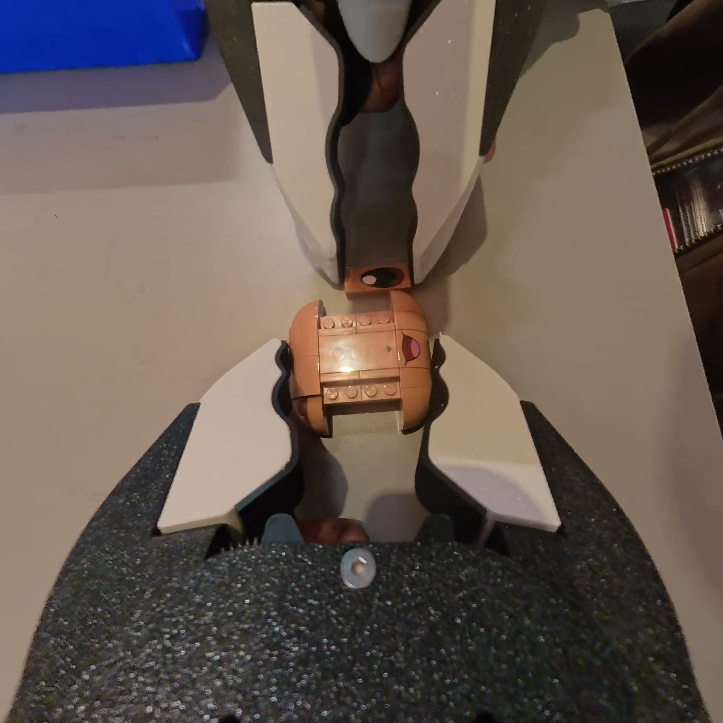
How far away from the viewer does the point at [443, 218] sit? 4.7 inches
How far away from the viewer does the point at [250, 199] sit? 6.6 inches
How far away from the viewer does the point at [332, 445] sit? 5.4 inches
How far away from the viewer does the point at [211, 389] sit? 3.7 inches
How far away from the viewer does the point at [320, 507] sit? 5.2 inches
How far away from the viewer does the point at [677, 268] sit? 5.9 inches
